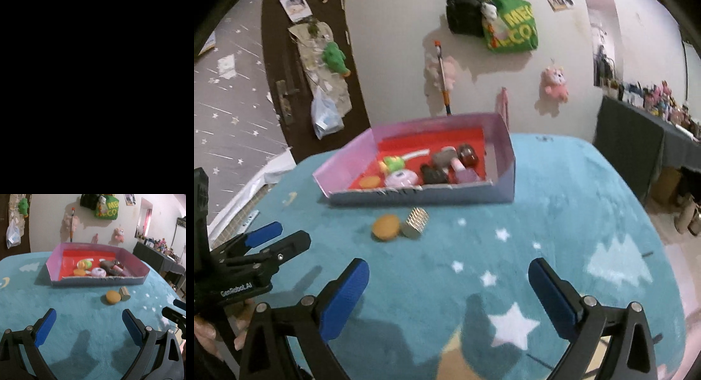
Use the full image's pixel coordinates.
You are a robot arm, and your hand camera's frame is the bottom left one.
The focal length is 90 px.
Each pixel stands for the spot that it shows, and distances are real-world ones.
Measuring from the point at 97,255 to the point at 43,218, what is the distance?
3.839ft

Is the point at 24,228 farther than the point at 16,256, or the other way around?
the point at 24,228

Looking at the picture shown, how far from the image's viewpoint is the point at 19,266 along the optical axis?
275mm

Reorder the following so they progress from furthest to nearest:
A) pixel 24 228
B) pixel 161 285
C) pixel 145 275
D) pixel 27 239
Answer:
1. pixel 27 239
2. pixel 24 228
3. pixel 161 285
4. pixel 145 275

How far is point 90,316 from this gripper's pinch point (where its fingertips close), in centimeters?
5.2

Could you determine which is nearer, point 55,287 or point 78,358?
point 78,358

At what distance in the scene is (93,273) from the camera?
25.7 centimetres

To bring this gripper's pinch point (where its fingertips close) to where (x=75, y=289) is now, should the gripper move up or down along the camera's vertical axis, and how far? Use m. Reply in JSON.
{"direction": "up", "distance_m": 0.026}

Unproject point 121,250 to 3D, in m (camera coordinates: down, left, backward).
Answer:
(-0.186, -0.151, -0.412)

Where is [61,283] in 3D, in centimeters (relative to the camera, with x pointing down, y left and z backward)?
(-0.9, 7.9, -21.2)

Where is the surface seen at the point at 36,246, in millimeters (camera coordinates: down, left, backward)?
(-643, 889, -1076)

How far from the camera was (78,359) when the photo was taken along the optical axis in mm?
106

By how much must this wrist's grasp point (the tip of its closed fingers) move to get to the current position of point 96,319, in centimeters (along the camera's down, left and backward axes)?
(3.4, -1.4, -4.0)

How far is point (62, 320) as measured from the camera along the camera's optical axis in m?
0.157

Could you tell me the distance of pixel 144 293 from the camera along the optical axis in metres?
0.259

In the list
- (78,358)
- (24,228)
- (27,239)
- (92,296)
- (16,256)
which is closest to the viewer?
(78,358)

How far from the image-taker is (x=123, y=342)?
13.8 centimetres

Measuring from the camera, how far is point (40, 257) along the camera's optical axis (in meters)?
0.354

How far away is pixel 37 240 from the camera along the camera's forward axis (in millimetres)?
1024

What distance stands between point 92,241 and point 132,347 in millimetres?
1376

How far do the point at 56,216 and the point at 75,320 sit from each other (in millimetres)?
1343

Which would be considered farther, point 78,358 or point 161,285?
point 161,285

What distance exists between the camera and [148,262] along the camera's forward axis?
1116 millimetres

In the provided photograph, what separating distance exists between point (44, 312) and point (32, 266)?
0.231 metres

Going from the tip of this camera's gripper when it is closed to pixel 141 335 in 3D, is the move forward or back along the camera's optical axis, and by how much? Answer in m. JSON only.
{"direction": "back", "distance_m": 0.069}

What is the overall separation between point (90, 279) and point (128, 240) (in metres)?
1.487

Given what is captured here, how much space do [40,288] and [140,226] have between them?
1.729 meters
